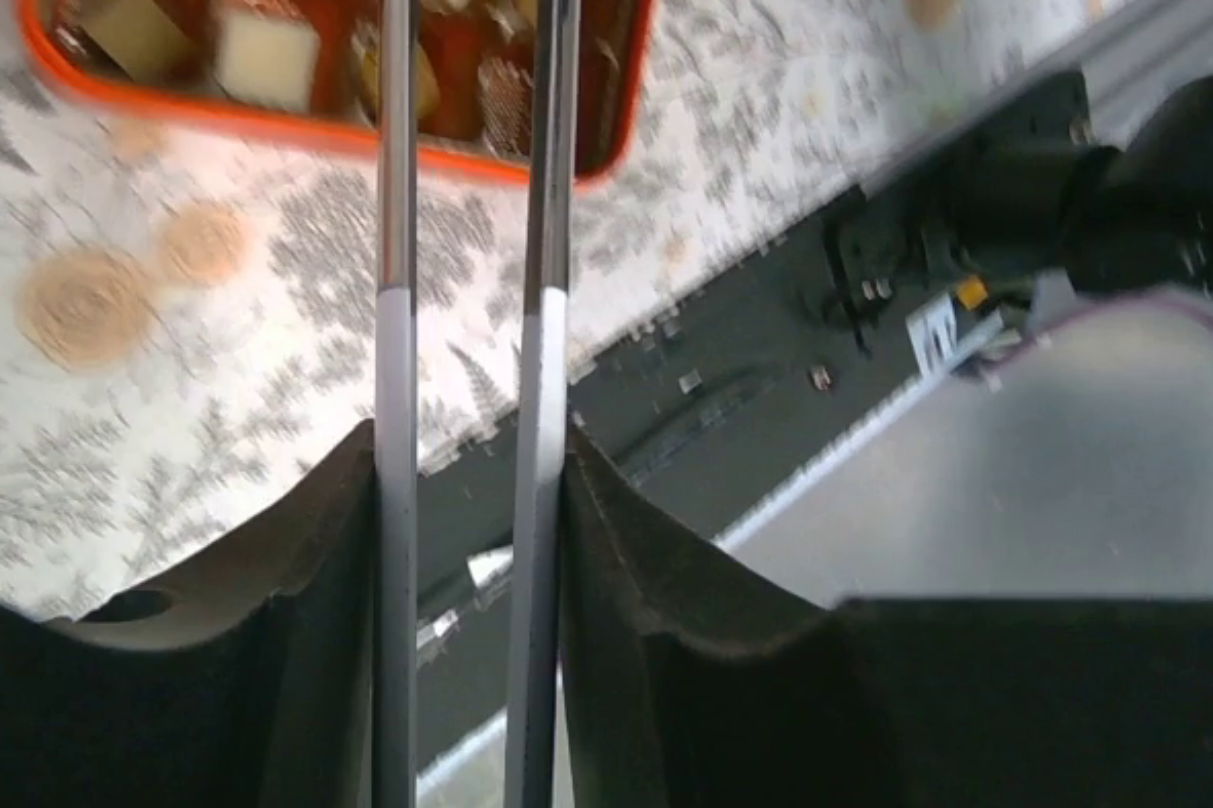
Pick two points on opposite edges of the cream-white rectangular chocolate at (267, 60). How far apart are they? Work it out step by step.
Actual span ≈ 2.9 cm
Opposite edges: (219, 53), (315, 67)
Span in the image = √((315 − 219)² + (67 − 53)²) = 97 px
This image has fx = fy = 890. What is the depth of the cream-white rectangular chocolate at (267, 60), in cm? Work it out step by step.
Distance from the camera = focal length × actual span ÷ span in the image = 890 × 2.9 ÷ 97 = 26.6 cm
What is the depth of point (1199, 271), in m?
0.34
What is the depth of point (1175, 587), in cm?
65.3
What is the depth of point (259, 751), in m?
0.06
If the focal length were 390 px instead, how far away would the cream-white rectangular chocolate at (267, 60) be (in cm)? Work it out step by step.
Distance from the camera = focal length × actual span ÷ span in the image = 390 × 2.9 ÷ 97 = 11.7 cm
